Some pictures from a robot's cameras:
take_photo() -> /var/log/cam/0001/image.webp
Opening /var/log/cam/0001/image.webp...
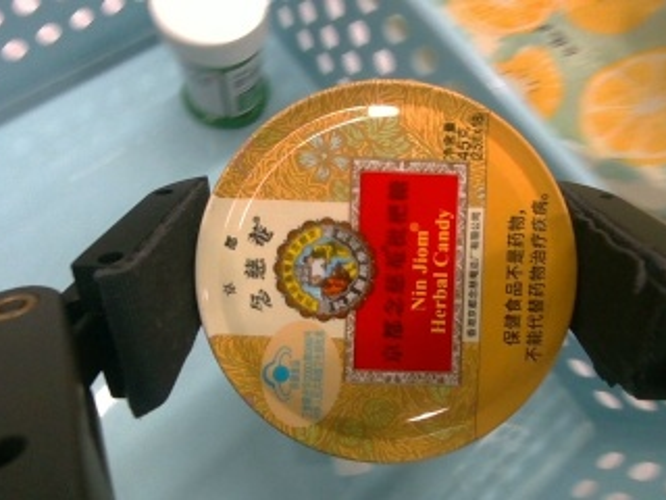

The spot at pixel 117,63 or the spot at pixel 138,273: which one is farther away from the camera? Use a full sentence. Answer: Seen from the camera, of the spot at pixel 117,63 and the spot at pixel 138,273 the further one is the spot at pixel 117,63.
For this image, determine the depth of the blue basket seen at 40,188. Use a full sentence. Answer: The blue basket seen at 40,188 appears at a camera distance of 19.5 cm.
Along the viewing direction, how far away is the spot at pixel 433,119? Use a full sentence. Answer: The camera is separated from the spot at pixel 433,119 by 7.4 cm.
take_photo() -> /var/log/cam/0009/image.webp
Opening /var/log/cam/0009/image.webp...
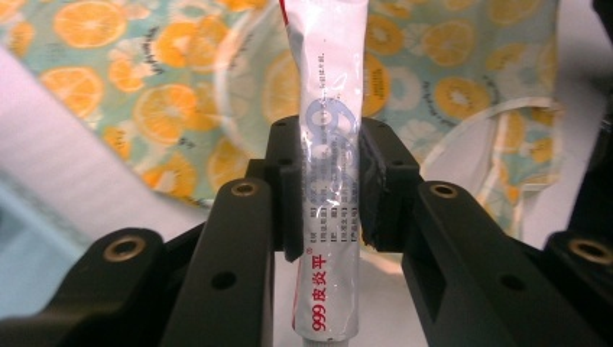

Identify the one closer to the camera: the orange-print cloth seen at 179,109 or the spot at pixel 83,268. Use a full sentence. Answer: In the comparison between the orange-print cloth seen at 179,109 and the spot at pixel 83,268, the closer to the camera is the spot at pixel 83,268.
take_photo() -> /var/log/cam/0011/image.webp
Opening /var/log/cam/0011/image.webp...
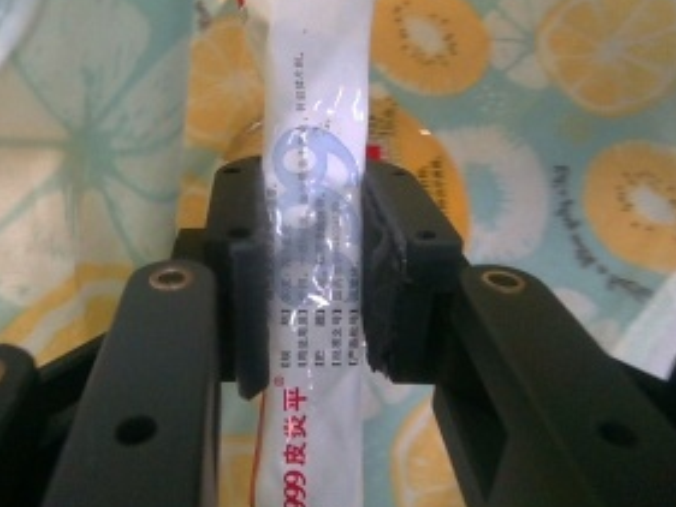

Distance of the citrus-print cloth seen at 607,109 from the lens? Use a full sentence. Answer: The citrus-print cloth seen at 607,109 lies at roughly 19.2 cm from the camera.
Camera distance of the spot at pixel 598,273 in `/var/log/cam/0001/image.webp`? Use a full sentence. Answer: The camera depth at the spot at pixel 598,273 in `/var/log/cam/0001/image.webp` is 7.1 cm.
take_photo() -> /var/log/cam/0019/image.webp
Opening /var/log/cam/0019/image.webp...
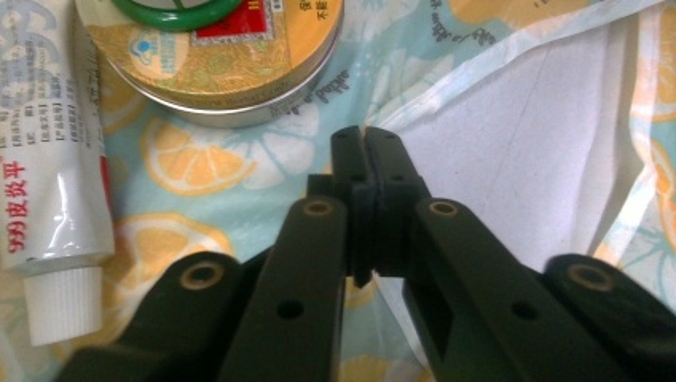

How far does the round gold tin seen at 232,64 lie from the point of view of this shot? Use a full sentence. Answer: Along the camera's viewing axis, the round gold tin seen at 232,64 is 8.8 cm out.
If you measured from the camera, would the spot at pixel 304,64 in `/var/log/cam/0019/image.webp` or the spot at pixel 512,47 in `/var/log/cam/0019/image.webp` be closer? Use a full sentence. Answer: In the comparison between the spot at pixel 304,64 in `/var/log/cam/0019/image.webp` and the spot at pixel 512,47 in `/var/log/cam/0019/image.webp`, the closer to the camera is the spot at pixel 304,64 in `/var/log/cam/0019/image.webp`.
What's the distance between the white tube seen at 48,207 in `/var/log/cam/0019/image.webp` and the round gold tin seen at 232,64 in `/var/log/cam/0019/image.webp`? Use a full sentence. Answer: A straight line from the white tube seen at 48,207 in `/var/log/cam/0019/image.webp` to the round gold tin seen at 232,64 in `/var/log/cam/0019/image.webp` would be 5.5 cm long.
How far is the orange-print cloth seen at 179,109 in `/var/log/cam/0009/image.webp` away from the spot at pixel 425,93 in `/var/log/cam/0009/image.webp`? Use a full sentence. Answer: The segment joining the orange-print cloth seen at 179,109 in `/var/log/cam/0009/image.webp` and the spot at pixel 425,93 in `/var/log/cam/0009/image.webp` has a length of 20.8 cm.
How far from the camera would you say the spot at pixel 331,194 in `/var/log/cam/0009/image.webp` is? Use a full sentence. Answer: Measured from the camera, the spot at pixel 331,194 in `/var/log/cam/0009/image.webp` is 8.8 cm away.
